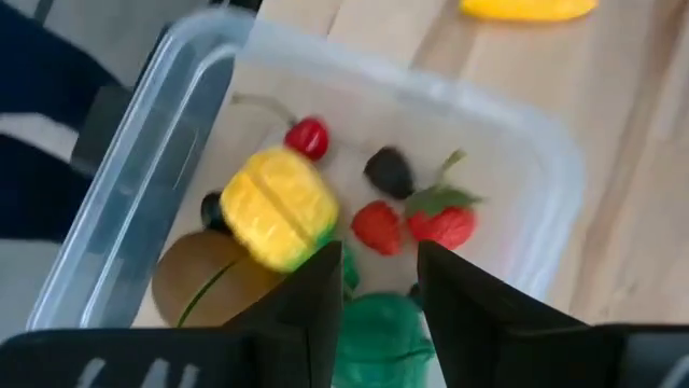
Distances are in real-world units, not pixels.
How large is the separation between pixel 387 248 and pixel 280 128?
9.4 cm

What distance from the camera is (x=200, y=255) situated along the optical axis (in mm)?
158

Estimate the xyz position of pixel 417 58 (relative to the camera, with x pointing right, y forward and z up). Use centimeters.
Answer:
(3.7, 19.6, 7.6)

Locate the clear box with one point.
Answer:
(162, 119)

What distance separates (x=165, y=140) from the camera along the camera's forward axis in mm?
164

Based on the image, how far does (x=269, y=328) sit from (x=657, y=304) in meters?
0.188

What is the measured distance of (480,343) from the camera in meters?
0.066

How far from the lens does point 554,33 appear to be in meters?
0.184

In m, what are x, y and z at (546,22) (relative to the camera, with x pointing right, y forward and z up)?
(0.104, 0.186, 0.092)

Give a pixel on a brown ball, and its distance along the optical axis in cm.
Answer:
[199,282], 15.2 cm

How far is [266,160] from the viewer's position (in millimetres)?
155

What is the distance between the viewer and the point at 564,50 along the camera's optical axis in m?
0.182

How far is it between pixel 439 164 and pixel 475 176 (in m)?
0.019

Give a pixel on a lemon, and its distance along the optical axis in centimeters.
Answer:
(278, 207), 15.0 centimeters

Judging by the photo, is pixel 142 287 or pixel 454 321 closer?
pixel 454 321

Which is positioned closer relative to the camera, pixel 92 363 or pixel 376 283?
pixel 92 363

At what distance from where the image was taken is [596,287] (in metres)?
0.166

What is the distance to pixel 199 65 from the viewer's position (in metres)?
0.161

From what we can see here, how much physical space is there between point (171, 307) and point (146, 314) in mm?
67

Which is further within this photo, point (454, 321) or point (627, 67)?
point (627, 67)
